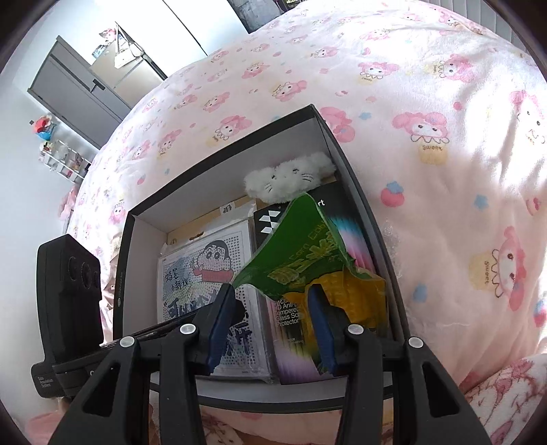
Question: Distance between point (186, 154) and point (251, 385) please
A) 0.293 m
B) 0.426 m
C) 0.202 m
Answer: B) 0.426 m

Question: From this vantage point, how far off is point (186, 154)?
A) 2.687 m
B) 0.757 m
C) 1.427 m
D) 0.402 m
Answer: D) 0.402 m

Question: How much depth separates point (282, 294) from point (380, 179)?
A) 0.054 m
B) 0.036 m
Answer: A) 0.054 m

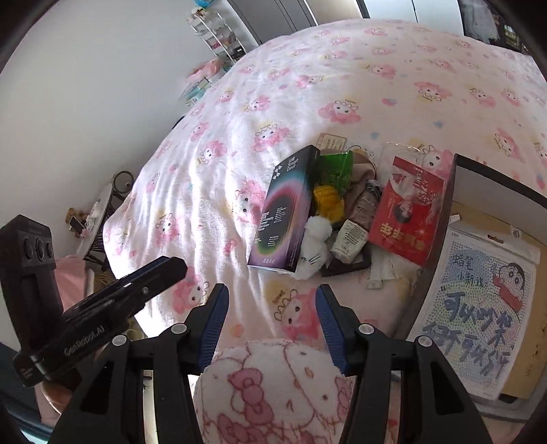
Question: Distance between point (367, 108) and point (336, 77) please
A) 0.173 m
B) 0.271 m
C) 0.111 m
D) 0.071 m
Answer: A) 0.173 m

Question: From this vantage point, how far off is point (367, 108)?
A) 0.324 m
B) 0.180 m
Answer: A) 0.324 m

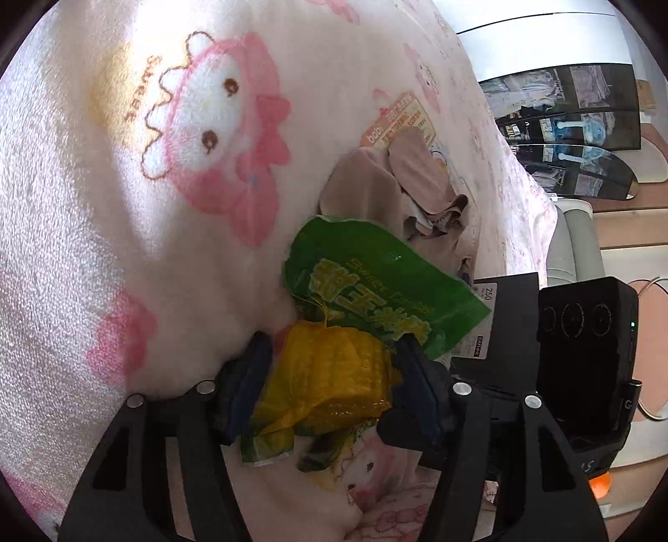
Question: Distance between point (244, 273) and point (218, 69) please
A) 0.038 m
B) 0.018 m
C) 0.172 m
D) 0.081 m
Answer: D) 0.081 m

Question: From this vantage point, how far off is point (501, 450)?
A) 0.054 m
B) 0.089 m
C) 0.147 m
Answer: A) 0.054 m

